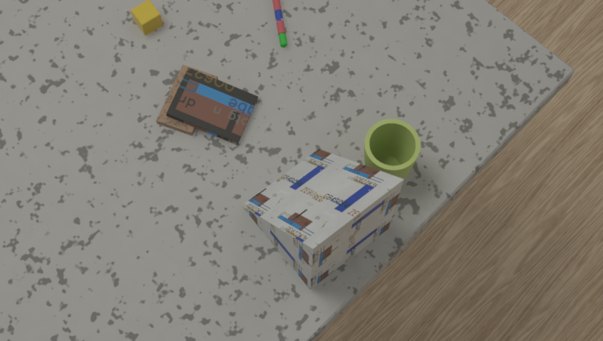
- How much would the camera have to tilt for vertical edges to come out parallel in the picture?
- 68°
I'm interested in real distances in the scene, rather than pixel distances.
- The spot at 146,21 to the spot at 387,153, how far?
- 10.6 inches
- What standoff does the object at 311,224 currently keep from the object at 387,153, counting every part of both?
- 0.4 inches
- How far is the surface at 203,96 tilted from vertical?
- 81°
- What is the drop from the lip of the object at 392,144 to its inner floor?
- 2.3 inches
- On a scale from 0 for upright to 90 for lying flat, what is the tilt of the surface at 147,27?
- 0°
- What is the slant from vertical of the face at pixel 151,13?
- 89°
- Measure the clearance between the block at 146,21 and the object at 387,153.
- 9.7 inches
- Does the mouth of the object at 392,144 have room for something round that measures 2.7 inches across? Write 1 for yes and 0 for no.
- 0
